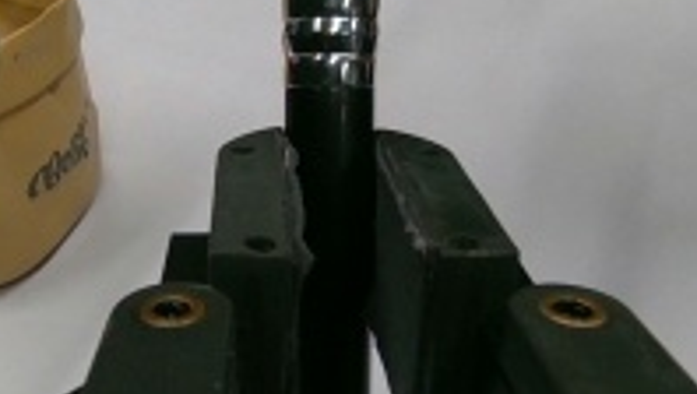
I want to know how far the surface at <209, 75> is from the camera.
about 327 mm

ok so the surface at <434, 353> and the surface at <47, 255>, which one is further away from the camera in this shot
the surface at <47, 255>

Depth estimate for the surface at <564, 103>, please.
about 329 mm

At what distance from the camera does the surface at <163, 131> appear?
about 295 mm

